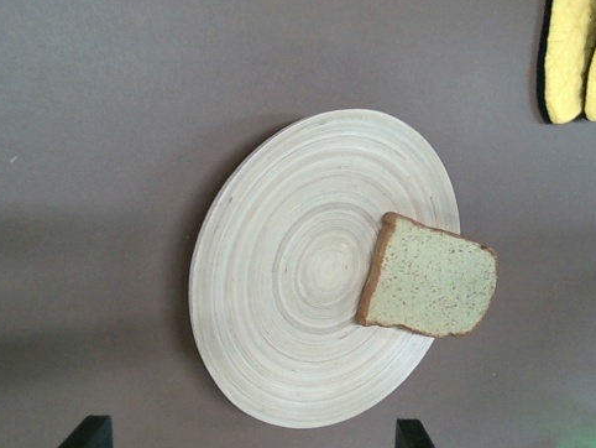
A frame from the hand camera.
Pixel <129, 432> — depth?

0.385 m.

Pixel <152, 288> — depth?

0.377 m.

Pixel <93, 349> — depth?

0.358 m.

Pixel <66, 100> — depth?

0.320 m.

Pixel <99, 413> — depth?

0.369 m.

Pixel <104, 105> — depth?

0.334 m.

